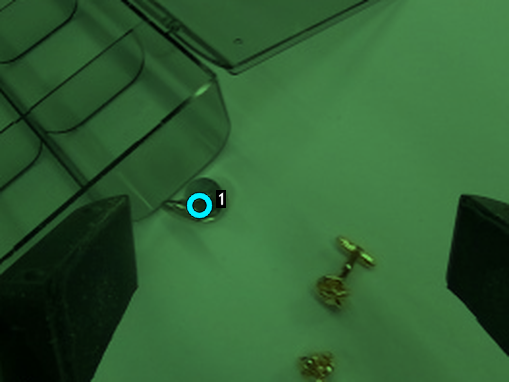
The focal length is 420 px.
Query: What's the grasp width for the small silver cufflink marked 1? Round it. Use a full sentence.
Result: From the image, the width of the small silver cufflink marked 1 is estimated at 0.02 meters.
